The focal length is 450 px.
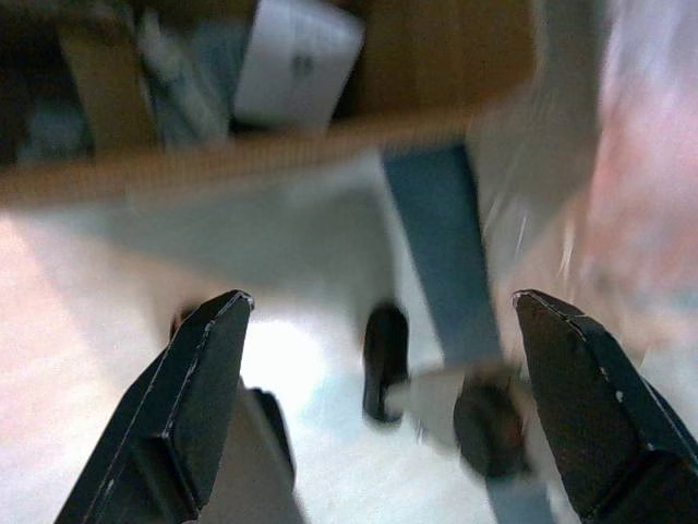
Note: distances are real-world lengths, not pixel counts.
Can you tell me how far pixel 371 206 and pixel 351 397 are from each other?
291mm

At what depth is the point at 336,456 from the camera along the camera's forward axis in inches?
26.68

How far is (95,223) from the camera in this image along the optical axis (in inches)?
21.84

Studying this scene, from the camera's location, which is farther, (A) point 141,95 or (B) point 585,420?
(A) point 141,95

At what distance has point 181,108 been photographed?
481 millimetres

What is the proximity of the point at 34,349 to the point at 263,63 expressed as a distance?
447 mm

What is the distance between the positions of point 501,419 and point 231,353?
30.7 cm

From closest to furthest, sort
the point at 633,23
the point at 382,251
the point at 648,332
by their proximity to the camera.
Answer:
the point at 633,23 → the point at 648,332 → the point at 382,251

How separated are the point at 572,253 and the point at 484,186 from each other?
0.452ft

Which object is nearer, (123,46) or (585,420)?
(585,420)

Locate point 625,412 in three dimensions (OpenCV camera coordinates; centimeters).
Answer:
(4.3, 2.4, 7.1)

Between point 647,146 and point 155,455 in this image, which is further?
point 647,146

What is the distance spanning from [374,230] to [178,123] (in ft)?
1.010

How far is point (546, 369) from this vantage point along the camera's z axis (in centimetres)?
9.5

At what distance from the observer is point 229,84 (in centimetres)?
51.0

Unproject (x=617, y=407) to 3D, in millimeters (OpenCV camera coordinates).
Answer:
(43, 24, 72)

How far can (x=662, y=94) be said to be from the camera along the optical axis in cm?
25.2

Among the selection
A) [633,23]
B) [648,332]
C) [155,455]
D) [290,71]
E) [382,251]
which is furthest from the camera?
[382,251]

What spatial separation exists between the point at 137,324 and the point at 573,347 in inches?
23.37

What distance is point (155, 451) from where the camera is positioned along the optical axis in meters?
0.067

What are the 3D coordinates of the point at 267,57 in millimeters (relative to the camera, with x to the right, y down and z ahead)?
(-95, -225, 493)

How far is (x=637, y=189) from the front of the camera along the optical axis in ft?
0.905

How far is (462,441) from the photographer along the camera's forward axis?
1.265 feet
